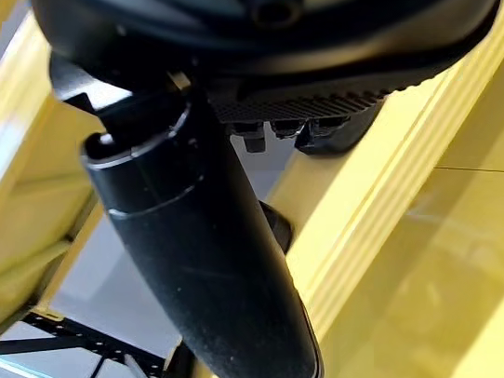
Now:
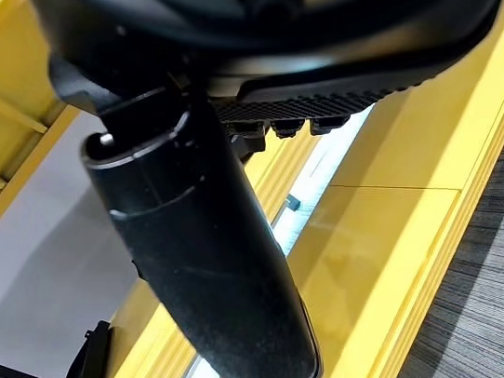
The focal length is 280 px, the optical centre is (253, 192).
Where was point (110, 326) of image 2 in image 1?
hidden
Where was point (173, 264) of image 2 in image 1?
on the gripper
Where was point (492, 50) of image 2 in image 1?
out of view
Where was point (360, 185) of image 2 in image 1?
[478, 168]
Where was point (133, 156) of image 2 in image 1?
on the gripper
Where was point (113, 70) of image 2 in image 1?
on the gripper
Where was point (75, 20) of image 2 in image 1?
on the gripper
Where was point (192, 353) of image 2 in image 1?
hidden
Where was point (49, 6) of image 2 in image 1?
on the gripper
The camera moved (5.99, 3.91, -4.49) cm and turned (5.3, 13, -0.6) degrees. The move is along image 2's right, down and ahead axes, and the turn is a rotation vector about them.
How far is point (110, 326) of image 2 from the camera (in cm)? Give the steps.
Same point in image 1: hidden, so can't triangulate
Depth: about 68.5 cm
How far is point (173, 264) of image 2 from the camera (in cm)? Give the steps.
Same point in image 1: it moves with the camera, so can't triangulate
Depth: about 6.3 cm
